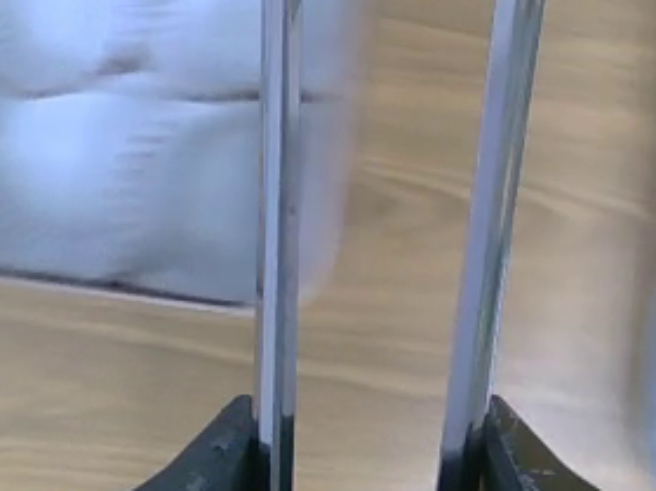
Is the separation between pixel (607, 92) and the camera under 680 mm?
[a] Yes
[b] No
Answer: a
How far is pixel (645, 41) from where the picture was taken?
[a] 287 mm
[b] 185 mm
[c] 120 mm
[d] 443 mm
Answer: a
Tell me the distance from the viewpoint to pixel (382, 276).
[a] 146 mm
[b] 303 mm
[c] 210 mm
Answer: b
